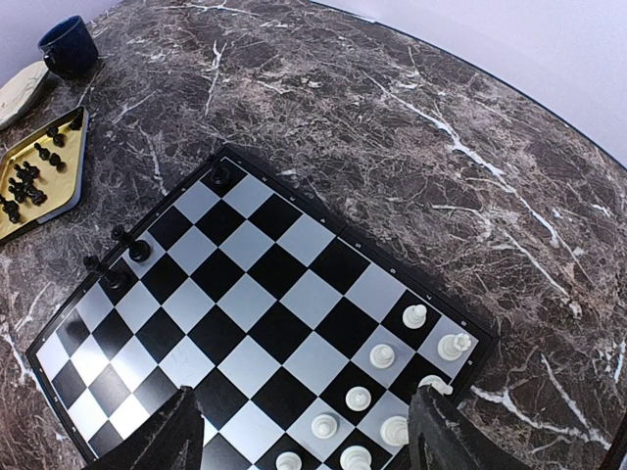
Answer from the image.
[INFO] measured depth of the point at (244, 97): 13.9 inches
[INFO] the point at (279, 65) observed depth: 14.8 inches
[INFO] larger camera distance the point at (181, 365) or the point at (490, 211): the point at (490, 211)
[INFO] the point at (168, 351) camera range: 8.6 inches
